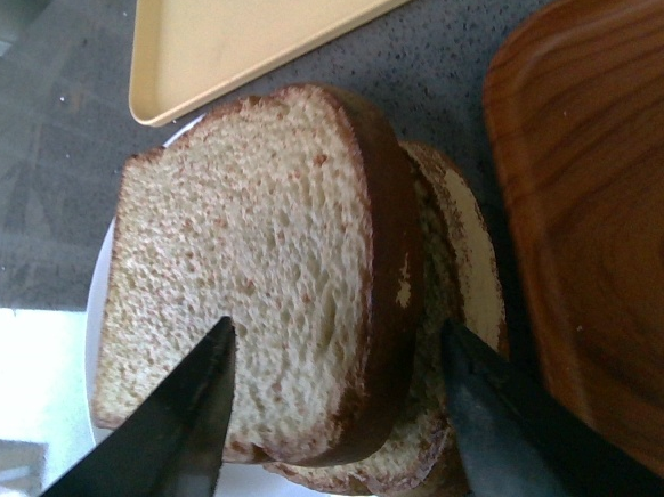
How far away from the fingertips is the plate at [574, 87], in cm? Around 11.8 cm
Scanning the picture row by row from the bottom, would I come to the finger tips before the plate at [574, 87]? Yes
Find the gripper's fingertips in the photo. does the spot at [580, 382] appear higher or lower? Lower
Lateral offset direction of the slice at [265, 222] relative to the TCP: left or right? Left
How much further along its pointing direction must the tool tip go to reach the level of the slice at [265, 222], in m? Around 0.032 m
